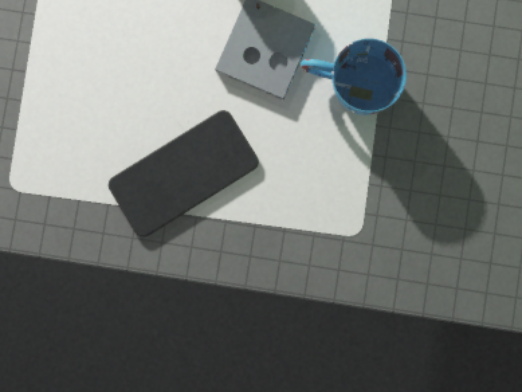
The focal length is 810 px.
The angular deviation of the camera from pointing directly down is 3 deg.
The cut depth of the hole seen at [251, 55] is 0.008 m.
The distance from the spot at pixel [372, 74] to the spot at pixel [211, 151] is 0.192 m.
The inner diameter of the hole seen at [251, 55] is 0.019 m.
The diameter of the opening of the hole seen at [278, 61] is 0.020 m.
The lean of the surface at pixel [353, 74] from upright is 90 deg.
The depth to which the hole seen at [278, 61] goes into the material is 0.006 m.
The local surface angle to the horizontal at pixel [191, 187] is 0 deg.
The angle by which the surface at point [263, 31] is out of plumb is 90 deg.
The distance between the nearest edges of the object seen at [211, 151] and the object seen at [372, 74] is 0.092 m.
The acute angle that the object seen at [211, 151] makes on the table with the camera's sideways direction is 32 deg.
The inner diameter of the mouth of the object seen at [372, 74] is 0.073 m.
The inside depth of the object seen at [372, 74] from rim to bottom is 0.060 m.
